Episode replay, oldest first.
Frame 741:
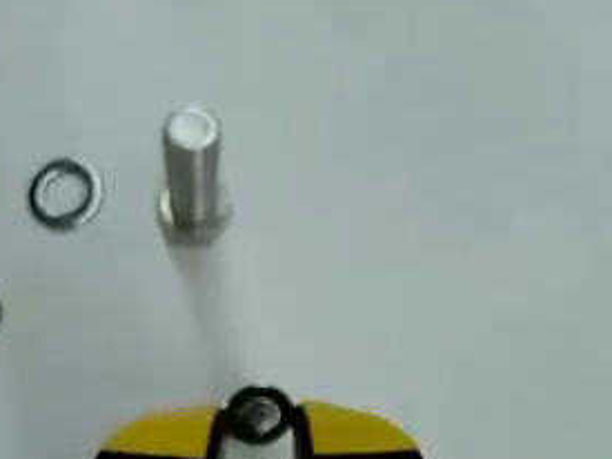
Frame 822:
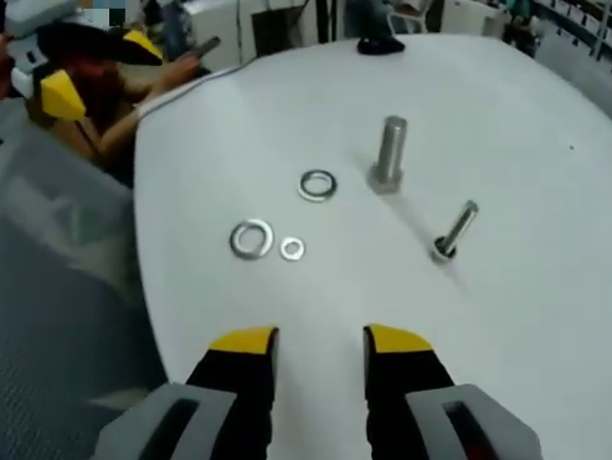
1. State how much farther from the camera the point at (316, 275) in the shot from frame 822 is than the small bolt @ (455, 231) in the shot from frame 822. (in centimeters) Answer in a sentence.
That's about 3.2 centimetres.
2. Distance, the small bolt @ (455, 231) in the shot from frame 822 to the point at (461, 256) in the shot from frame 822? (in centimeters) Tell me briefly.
4.3 centimetres or so.
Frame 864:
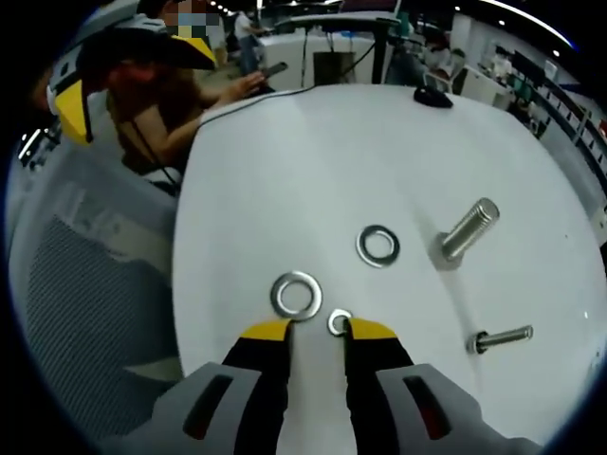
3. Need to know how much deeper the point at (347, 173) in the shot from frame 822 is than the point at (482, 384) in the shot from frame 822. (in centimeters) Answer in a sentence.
It's 11.2 centimetres deeper.
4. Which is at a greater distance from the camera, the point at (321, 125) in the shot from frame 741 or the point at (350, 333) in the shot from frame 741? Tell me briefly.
Farther: the point at (321, 125) in the shot from frame 741
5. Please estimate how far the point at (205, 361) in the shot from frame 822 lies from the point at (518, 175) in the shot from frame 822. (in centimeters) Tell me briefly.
Close to 32.9 centimetres.
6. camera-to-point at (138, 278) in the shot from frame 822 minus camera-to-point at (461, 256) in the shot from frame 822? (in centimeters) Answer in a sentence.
It's 3.6 centimetres deeper.
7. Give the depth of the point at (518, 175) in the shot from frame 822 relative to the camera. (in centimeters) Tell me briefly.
22.4 centimetres, roughly.
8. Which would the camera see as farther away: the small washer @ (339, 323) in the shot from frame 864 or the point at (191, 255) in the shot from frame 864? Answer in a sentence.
It's the point at (191, 255) in the shot from frame 864.
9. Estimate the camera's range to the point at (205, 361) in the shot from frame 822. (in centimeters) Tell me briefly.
7.6 centimetres or so.
